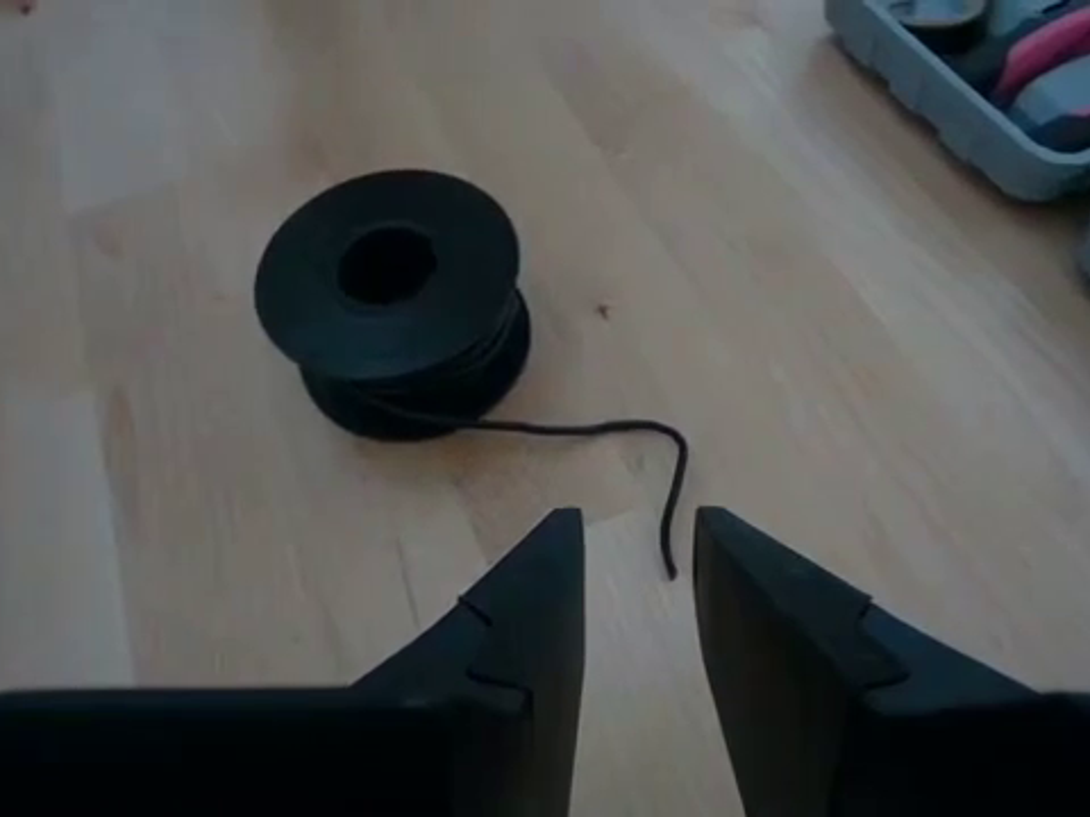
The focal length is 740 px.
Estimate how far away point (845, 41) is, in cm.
25.9
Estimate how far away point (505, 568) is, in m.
0.083
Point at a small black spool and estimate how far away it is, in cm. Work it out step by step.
Position in the image: (389, 298)
Endpoints: (341, 183), (458, 417)
Size in the image = sqrt((458 - 341)**2 + (417 - 183)**2) = 262 px
True size ~ 7.0 cm
Distance from the camera = focal length * true size / size in the image = 740 * 7.0 / 262 = 19.8 cm
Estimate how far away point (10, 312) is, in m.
0.225
